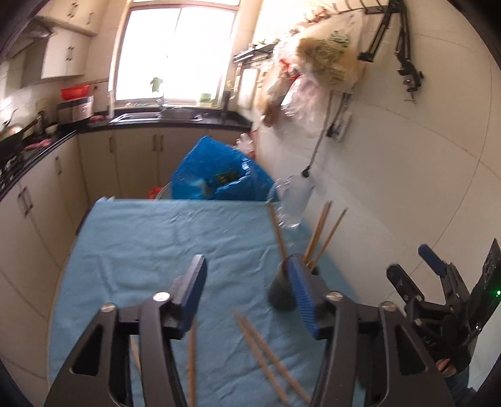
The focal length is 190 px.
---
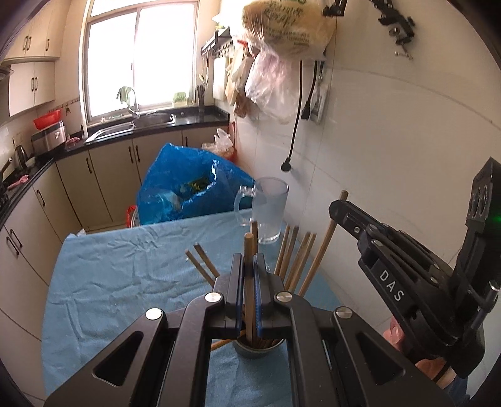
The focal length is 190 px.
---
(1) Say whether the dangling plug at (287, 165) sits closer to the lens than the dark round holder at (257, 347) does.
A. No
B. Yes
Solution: A. No
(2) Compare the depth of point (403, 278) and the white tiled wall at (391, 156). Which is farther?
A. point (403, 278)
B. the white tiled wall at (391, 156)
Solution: B. the white tiled wall at (391, 156)
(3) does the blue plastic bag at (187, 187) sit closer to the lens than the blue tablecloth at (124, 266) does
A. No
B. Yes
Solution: A. No
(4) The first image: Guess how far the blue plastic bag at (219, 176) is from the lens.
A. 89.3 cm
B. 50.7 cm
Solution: A. 89.3 cm
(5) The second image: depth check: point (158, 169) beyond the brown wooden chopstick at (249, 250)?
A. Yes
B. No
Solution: A. Yes
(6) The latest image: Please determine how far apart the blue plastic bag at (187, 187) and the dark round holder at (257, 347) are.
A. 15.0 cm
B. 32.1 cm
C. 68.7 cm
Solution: C. 68.7 cm
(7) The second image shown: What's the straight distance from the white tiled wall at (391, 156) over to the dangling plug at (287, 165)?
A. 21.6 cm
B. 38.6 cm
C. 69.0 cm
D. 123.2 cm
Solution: B. 38.6 cm
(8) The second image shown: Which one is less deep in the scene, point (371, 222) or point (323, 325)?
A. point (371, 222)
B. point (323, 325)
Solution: B. point (323, 325)
